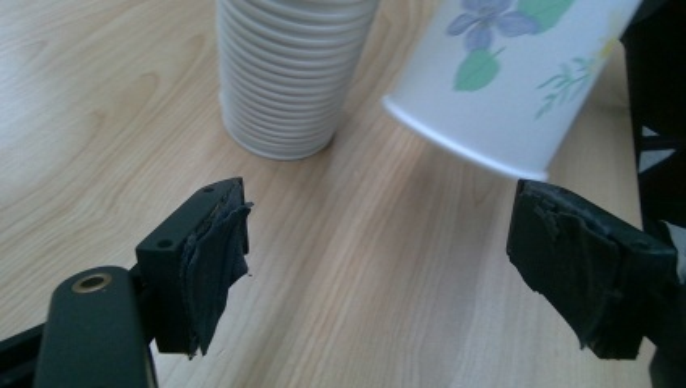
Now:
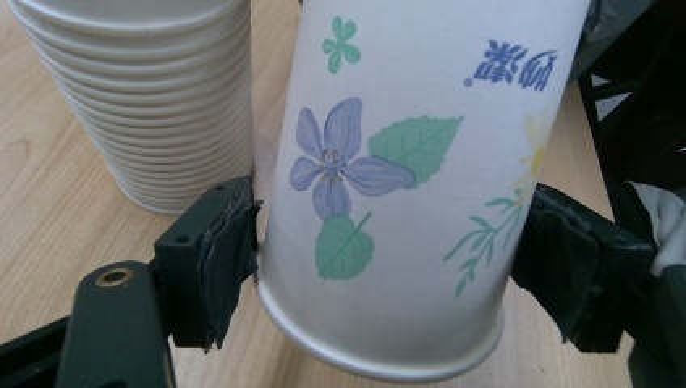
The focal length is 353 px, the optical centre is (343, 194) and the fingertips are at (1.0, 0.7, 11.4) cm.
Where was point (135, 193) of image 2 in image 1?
[239, 130]
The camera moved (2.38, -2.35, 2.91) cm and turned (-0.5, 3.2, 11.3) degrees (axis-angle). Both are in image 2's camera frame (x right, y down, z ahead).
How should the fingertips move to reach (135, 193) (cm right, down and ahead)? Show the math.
Same point in image 1: (239, 130)
Lens distortion: small
With the camera's turn undone = (239, 130) rotated by (0.5, -3.2, -11.3) degrees = (206, 150)
Disparity in x = 206 − 135 = 71 px
Pixels from centre = 206 − 343 = -137 px
Depth = (focal length × move right − pixels from centre × move ahead) ÷ disparity = (353 × 2.38 − (-137) × 2.91) ÷ 71 = (840.14 − (-398.67)) ÷ 71 = 1238.81 ÷ 71 = 17.4 cm
Right of the camera = (x − centre x) × depth ÷ focal length = (135 − 343) × 17.4 ÷ 353 = -10.3 cm
Down from the camera = (y − centre y) × depth ÷ focal length = (193 − 194) × 17.4 ÷ 353 = 0.0 cm
Offset = (right, down, depth) − fingertips = (-10.3, 0.0, 17.4) − (1.0, 0.7, 11.4) = (-11.3, -0.7, 6.0) cm
Between the fingers? no
